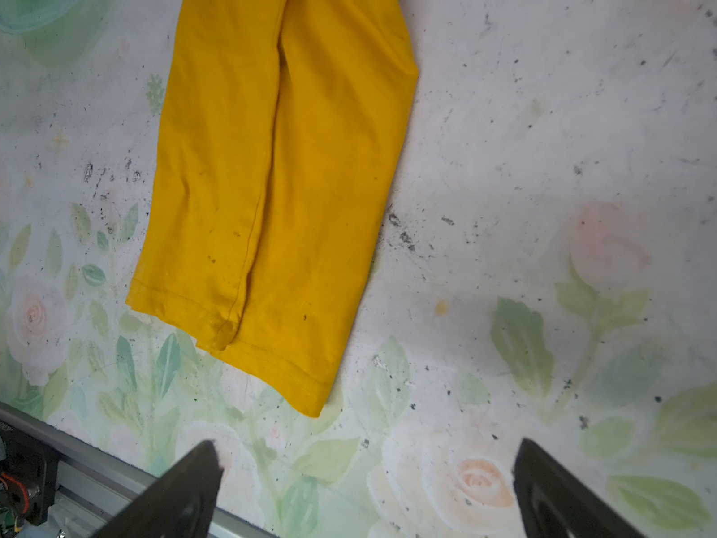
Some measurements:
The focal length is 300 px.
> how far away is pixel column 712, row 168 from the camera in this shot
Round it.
Looks like 14 centimeters.
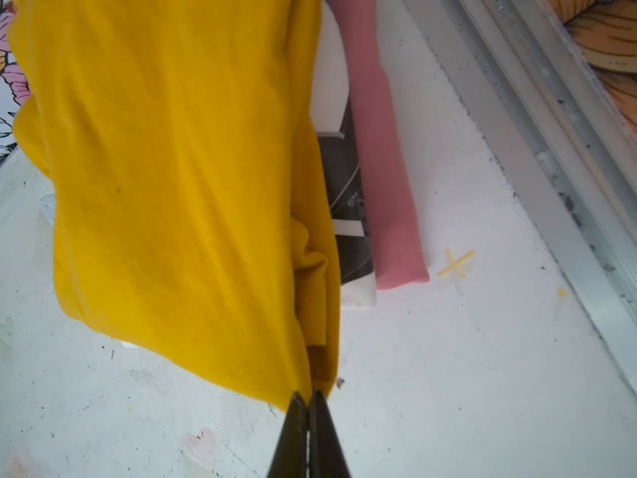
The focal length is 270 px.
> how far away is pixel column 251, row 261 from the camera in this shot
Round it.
Looks like 10 centimeters.
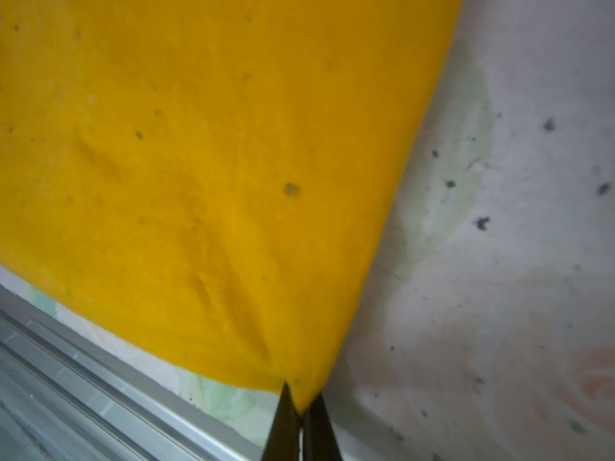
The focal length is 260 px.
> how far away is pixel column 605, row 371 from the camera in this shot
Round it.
Looks like 7 centimeters.
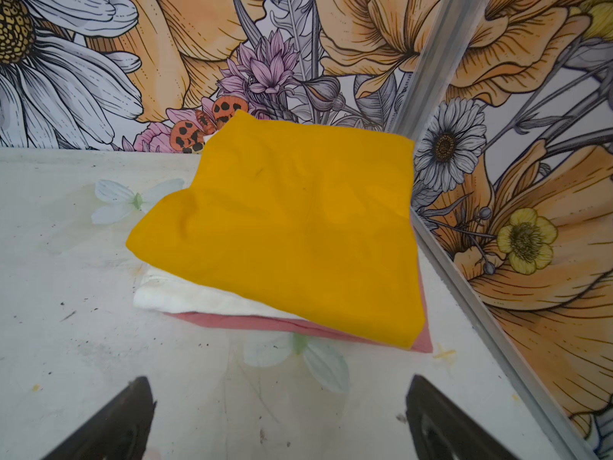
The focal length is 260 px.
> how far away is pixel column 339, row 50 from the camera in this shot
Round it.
Looks like 38 centimeters.
